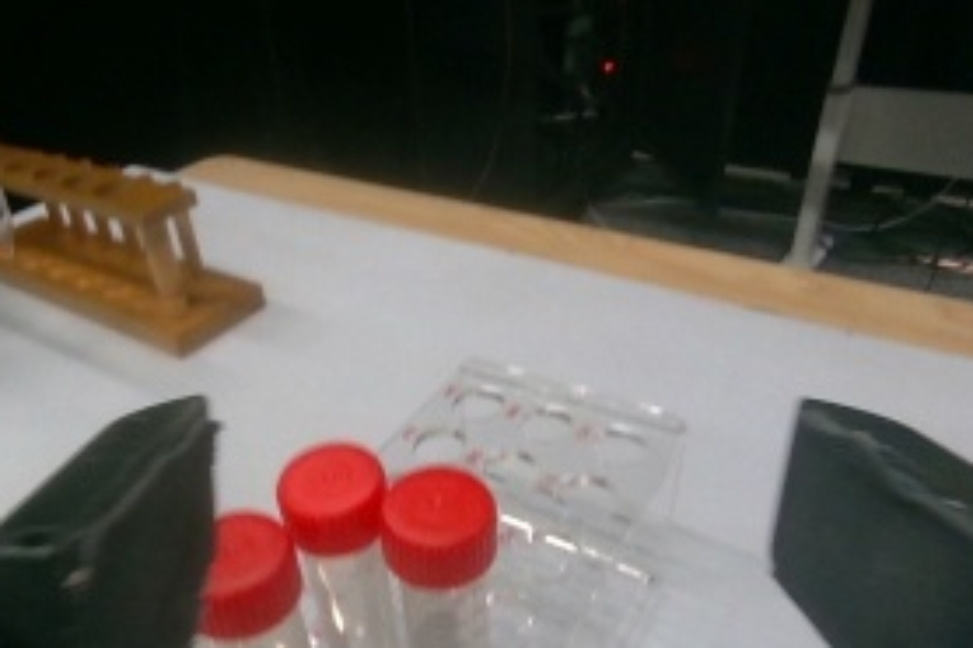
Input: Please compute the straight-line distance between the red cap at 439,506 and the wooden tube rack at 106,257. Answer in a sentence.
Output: The distance is about 0.440 metres.
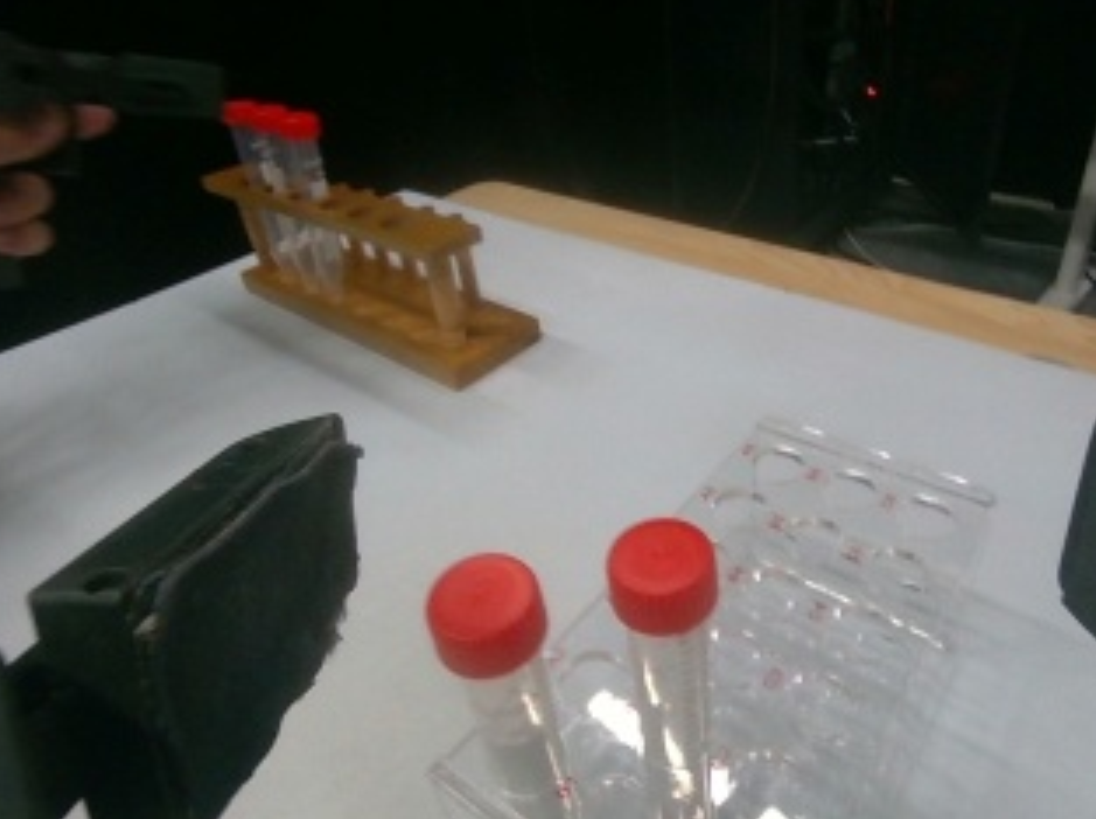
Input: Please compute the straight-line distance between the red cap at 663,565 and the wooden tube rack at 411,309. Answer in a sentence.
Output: The distance is about 0.376 metres.
